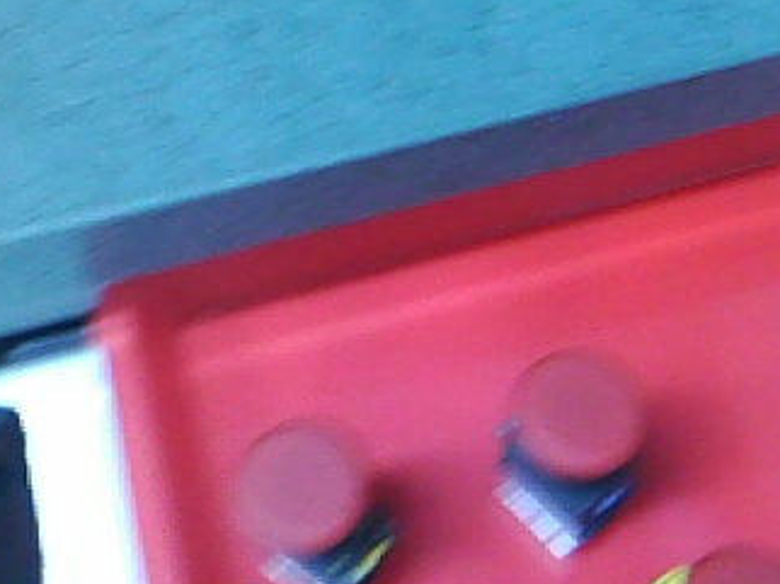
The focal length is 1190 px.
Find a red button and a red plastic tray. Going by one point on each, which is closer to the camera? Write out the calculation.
Red button: pixel (301, 490), depth: about 33.1 cm
Red plastic tray: pixel (759, 265), depth: about 44.9 cm
Compare the depths: 33.1 < 44.9
Answer: red button
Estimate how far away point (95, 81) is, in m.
0.39
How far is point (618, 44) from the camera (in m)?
0.40
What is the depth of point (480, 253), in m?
0.46
